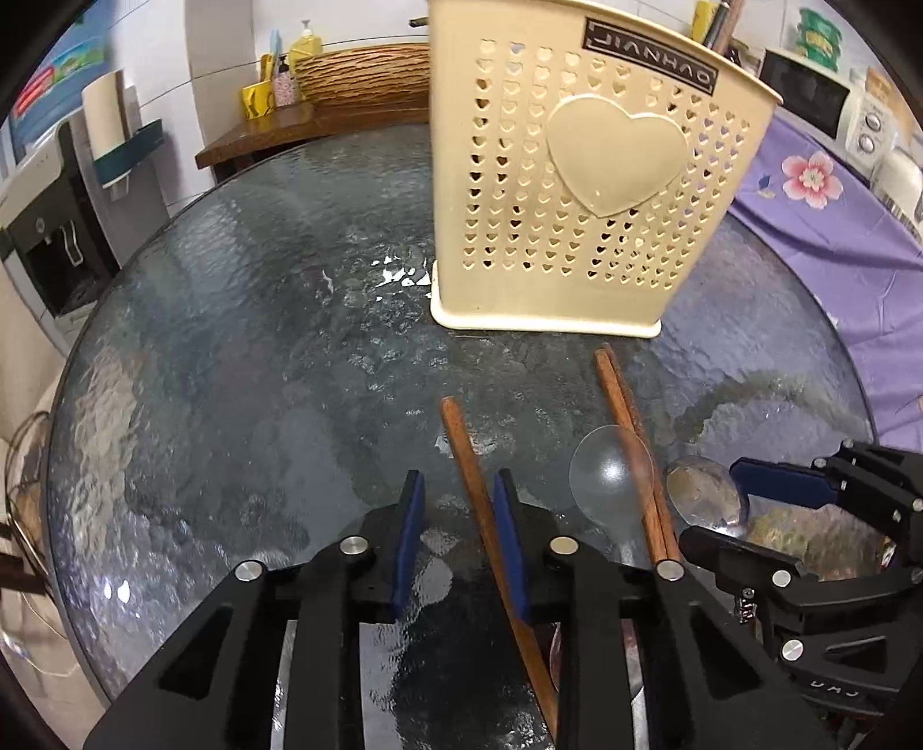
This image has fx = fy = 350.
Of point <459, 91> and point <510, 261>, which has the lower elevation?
Point <510, 261>.
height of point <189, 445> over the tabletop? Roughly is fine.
Approximately 0in.
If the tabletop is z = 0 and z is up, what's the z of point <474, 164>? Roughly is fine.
Approximately 4in.
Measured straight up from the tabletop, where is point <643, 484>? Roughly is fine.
Approximately 0in.
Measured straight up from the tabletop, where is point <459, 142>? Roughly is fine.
Approximately 4in.
